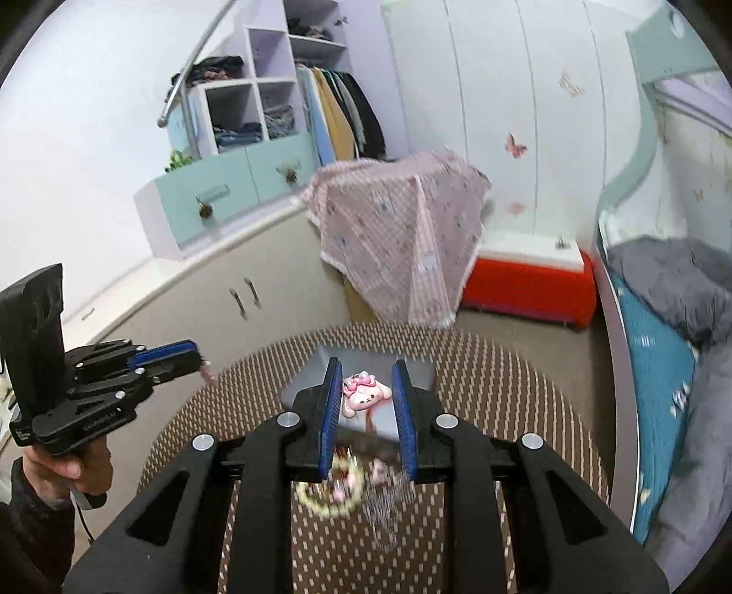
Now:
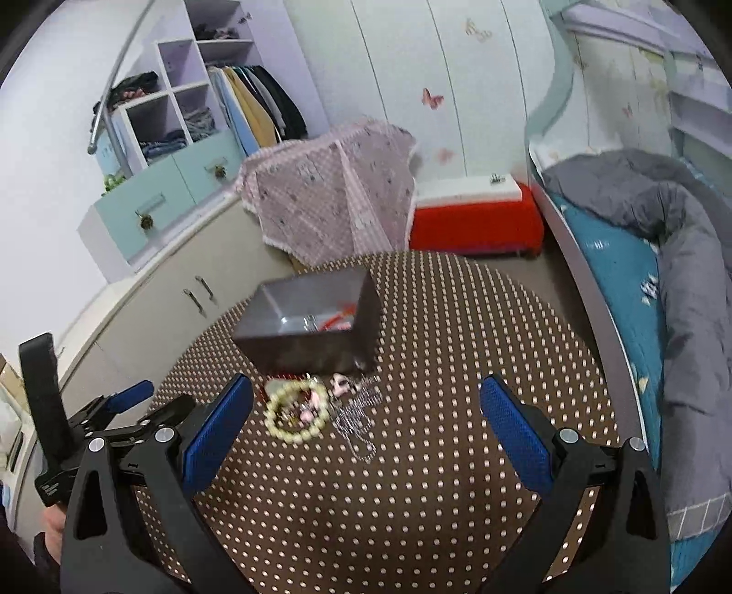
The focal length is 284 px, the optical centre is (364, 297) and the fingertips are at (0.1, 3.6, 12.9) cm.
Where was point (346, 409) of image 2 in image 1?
[379, 497]
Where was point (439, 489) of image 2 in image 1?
[441, 586]
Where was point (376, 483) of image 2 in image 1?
[388, 569]
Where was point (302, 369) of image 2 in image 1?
[343, 443]
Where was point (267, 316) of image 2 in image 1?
[316, 370]
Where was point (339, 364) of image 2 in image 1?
[381, 452]
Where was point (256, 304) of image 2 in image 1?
[310, 363]
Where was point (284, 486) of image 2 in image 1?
[301, 551]
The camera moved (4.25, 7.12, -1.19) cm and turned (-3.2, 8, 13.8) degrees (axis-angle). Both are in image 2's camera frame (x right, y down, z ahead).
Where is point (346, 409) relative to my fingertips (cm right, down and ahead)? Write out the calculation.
In image 1: (379, 497)
Lens distortion: too large to triangulate
Depth ≈ 24.7 cm
Right of the camera ≈ -1.7 cm
Down from the camera ≈ 10.3 cm
From the fingertips = (right, down, depth) − fingertips = (-1.7, 10.3, 24.7) − (0.1, 3.6, 12.9) = (-1.8, 6.7, 11.8) cm
Would closing now pinch that exact spot? no
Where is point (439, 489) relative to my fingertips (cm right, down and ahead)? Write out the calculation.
In image 1: (441, 586)
Lens distortion: too large to triangulate
Depth ≈ 16.8 cm
Right of the camera ≈ 5.5 cm
Down from the camera ≈ 14.1 cm
From the fingertips = (right, down, depth) − fingertips = (5.5, 14.1, 16.8) − (0.1, 3.6, 12.9) = (5.4, 10.5, 3.9) cm
Would closing now pinch that exact spot? no
